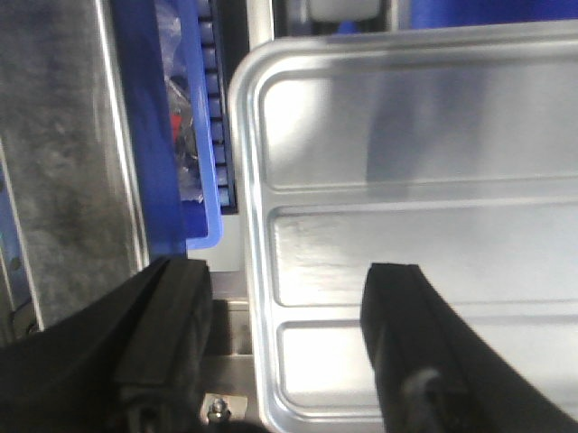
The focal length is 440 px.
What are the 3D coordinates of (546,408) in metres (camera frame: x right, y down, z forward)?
(0.040, 0.032, 0.066)

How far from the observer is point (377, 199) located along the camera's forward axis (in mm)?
153

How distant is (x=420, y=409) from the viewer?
0.075m

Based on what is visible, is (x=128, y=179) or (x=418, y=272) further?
(x=128, y=179)

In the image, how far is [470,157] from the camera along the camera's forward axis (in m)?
0.146

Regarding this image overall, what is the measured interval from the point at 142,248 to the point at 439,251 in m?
0.103

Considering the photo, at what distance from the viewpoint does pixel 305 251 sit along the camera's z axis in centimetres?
15.9

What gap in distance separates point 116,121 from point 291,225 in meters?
0.066

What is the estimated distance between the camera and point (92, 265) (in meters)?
0.150

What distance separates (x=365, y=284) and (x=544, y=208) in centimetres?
8.0

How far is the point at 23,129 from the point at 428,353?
13.0 cm

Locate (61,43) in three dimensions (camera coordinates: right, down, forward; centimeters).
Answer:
(-6.3, -4.5, 13.1)

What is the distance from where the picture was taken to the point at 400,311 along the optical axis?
3.75 inches

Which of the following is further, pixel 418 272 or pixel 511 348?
pixel 511 348

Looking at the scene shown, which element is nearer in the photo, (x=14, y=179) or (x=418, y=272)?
(x=418, y=272)

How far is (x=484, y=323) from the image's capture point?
16.6 cm

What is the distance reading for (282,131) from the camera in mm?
145

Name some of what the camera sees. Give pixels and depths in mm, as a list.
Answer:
- tray (406, 153): 147 mm
